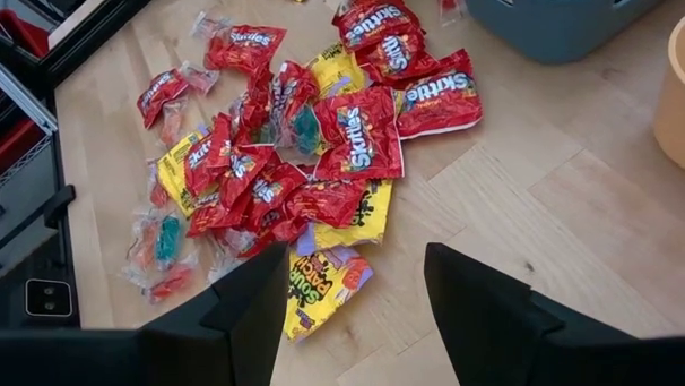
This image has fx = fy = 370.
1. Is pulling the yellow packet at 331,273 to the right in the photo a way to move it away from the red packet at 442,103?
no
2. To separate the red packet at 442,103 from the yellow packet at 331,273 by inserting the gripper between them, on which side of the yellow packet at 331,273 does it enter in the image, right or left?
right
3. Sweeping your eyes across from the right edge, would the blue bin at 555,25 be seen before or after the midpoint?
before
